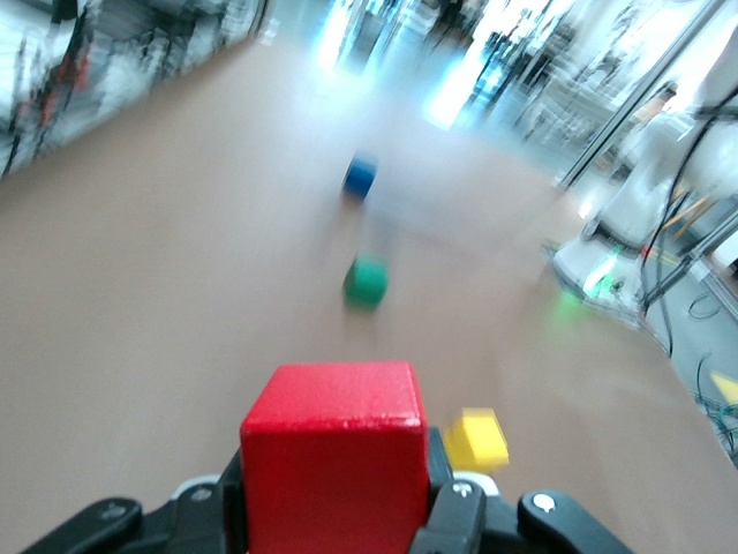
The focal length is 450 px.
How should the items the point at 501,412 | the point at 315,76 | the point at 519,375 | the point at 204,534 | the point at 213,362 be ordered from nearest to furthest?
1. the point at 204,534
2. the point at 213,362
3. the point at 501,412
4. the point at 519,375
5. the point at 315,76

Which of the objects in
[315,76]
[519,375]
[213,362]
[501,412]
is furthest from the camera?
[315,76]

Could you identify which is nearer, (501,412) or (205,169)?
(501,412)

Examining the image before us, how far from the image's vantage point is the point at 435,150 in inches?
52.16

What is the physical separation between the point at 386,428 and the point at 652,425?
838mm

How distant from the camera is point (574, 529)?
0.10 metres

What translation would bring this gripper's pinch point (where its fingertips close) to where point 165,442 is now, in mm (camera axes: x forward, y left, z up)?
(245, 181, -86)

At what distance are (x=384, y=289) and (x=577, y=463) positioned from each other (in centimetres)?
36.1

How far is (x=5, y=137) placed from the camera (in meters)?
0.58

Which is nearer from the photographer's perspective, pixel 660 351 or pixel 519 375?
pixel 519 375

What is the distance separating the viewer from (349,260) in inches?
28.95

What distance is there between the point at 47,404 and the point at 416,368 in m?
0.41

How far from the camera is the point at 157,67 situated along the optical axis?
0.94 metres

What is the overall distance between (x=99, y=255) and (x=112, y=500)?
494mm

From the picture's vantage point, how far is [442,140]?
142.9 centimetres

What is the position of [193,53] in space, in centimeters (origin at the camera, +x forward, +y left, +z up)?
(107.2, 43.4, 55.3)

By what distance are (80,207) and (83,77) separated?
0.35 metres

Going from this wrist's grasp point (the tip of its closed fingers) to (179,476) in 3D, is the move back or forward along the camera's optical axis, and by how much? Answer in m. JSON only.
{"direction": "forward", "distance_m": 0.229}

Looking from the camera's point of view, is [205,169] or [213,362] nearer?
[213,362]

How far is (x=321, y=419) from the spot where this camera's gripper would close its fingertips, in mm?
58

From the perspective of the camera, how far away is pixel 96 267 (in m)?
0.51

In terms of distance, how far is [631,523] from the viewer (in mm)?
581

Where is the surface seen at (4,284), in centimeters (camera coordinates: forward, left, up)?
(45.0, 37.5, -0.2)

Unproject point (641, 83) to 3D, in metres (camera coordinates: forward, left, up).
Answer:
(1.356, -0.825, 0.608)

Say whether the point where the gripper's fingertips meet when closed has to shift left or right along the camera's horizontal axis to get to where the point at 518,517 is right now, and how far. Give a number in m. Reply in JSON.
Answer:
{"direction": "right", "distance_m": 0.047}

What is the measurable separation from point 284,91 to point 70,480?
102.5 cm

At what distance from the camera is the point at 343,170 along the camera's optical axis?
0.96 meters
